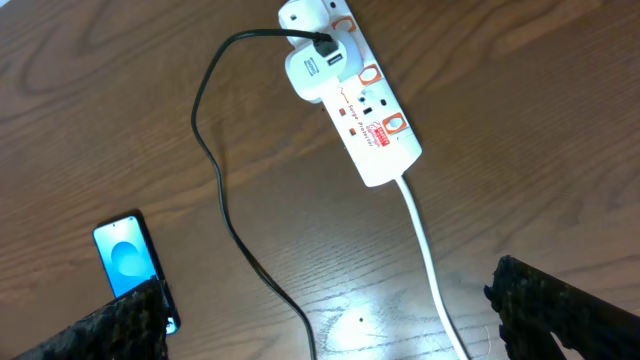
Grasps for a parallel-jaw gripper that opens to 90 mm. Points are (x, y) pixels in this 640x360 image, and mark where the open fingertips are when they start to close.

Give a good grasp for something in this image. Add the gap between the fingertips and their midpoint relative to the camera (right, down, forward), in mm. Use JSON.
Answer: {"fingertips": [[271, 54], [274, 25]], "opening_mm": 28, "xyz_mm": [-44, -136, 318]}

